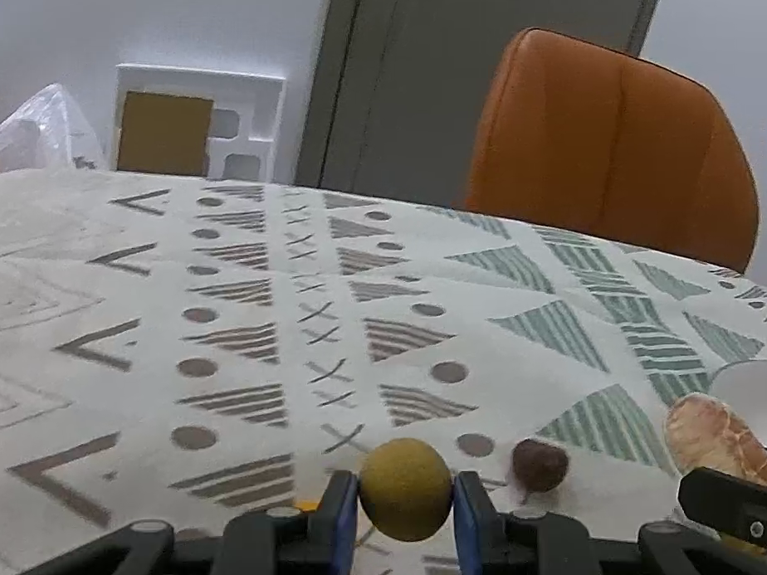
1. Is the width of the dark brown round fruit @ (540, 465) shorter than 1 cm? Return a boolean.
false
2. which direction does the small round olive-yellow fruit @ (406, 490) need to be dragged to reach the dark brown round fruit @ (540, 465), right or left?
right
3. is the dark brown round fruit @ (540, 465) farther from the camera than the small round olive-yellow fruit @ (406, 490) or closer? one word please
farther
